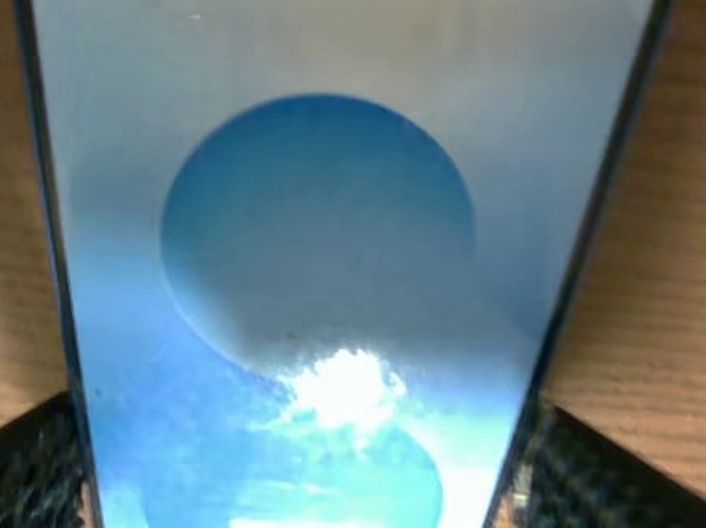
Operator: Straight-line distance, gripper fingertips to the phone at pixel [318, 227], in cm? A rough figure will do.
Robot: 4cm.
